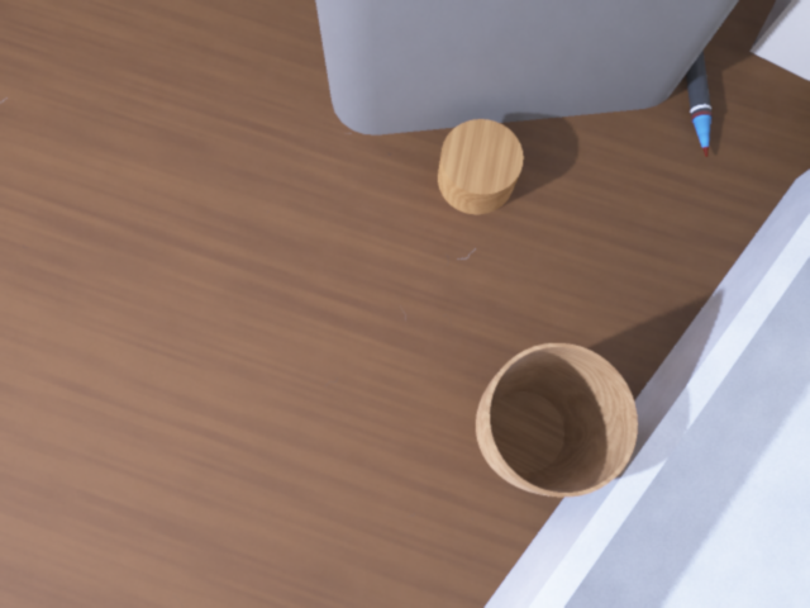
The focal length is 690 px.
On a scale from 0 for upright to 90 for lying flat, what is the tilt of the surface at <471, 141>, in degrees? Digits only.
90
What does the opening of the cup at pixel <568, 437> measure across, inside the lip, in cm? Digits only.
4.5
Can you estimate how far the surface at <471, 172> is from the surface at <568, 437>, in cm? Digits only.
11.2
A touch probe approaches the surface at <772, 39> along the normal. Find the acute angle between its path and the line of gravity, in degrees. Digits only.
90
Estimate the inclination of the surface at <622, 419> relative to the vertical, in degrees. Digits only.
1
